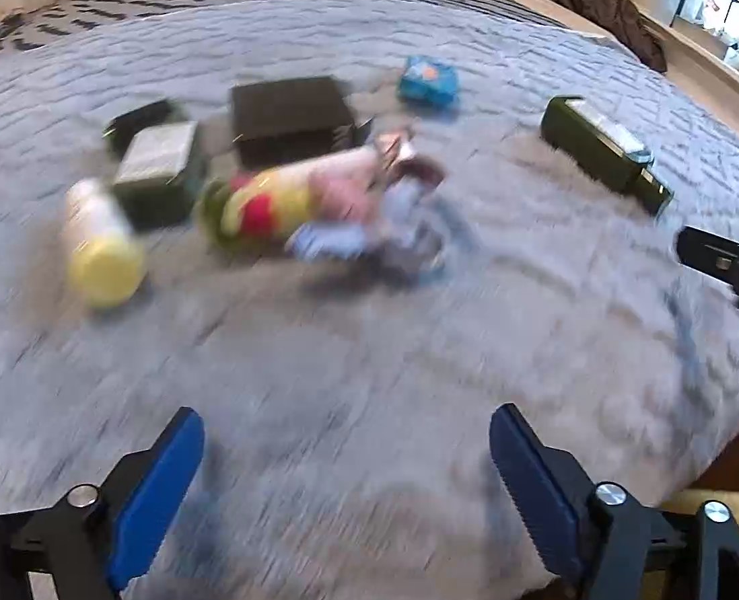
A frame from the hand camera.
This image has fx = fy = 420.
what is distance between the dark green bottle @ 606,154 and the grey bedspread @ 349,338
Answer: Around 0.211 m.
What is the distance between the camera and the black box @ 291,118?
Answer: That's 0.217 m.
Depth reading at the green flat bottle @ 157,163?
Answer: Around 0.175 m.
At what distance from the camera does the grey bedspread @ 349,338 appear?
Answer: That's 0.150 m.
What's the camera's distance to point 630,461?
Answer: Roughly 0.143 m from the viewpoint.
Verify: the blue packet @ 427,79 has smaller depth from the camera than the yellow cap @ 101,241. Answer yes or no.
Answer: No.
